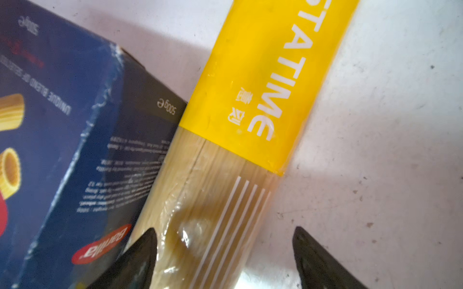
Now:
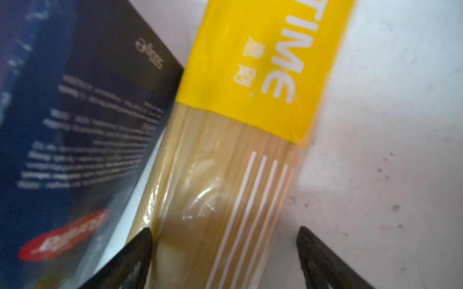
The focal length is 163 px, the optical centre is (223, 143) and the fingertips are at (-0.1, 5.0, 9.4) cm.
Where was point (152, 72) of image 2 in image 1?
[168, 118]
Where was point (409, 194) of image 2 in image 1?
[381, 213]
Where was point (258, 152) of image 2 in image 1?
[242, 177]
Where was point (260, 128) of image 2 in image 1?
[245, 158]
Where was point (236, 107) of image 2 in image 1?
[227, 140]
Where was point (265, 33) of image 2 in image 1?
[254, 85]
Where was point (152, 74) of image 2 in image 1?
[167, 120]
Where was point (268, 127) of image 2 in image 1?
[251, 158]
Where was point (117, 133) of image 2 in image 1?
[141, 167]
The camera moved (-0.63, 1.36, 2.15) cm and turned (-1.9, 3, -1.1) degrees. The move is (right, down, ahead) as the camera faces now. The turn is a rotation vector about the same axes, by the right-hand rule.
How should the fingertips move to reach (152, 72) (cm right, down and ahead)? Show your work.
In image 1: (168, 118)
Lens distortion: small
Without the rotation = (168, 118) rotated by (1.9, -3, 1.1) degrees = (159, 111)
Disparity in y = 111 - 72 = 39 px
Pixels from centre = 111 - 143 = -32 px
Depth = (focal length · move down - pixels from centre · move ahead) / disparity = (163 · 1.36 - (-32) · 2.15) / 39 = (221.68 - (-68.8)) / 39 = 290.48 / 39 = 7.4 cm
Right of the camera ≈ -3.2 cm
Down from the camera ≈ -3.1 cm
Offset = (right, down, depth) - fingertips = (-3.2, -3.1, 7.4) - (-0.1, 5.0, 9.4) = (-3.1, -8.1, -2.0) cm
Would closing now pinch that exact spot? no
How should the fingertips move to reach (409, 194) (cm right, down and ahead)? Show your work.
In image 1: (381, 213)
Lens distortion: small
Without the rotation = (381, 213) rotated by (1.9, -3, 1.1) degrees = (362, 206)
Disparity in x = 362 - 409 = -47 px
Pixels from centre = 362 - 223 = 139 px
Depth = (focal length · move right - pixels from centre · move ahead) / disparity = (163 · (-0.63) - 139 · 2.15) / (-47) = (-102.69 - 298.85) / (-47) = -401.54 / (-47) = 8.5 cm
Right of the camera ≈ 9.8 cm
Down from the camera ≈ 2.5 cm
Offset = (right, down, depth) - fingertips = (9.8, 2.5, 8.5) - (-0.1, 5.0, 9.4) = (9.9, -2.5, -0.9) cm
Would closing now pinch that exact spot? no
